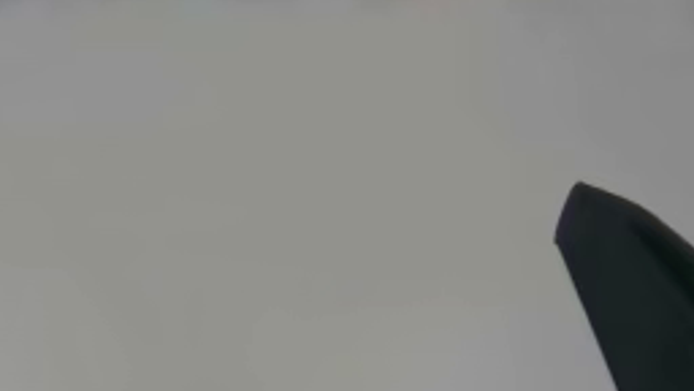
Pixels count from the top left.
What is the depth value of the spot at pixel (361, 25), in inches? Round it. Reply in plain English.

Relative to the camera, the spot at pixel (361, 25) sits at a depth of 18 inches.

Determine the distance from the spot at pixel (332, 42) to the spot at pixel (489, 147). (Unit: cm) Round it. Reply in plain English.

Taking depth into account, the spot at pixel (332, 42) and the spot at pixel (489, 147) are 10 centimetres apart.

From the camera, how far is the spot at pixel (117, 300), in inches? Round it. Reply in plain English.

The distance between the lens and the spot at pixel (117, 300) is 12 inches.

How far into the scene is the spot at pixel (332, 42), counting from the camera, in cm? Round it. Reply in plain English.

Measured from the camera, the spot at pixel (332, 42) is 44 centimetres away.

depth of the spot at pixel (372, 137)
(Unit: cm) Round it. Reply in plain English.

The spot at pixel (372, 137) appears at a camera distance of 39 centimetres.

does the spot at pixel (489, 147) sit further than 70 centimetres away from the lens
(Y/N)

N

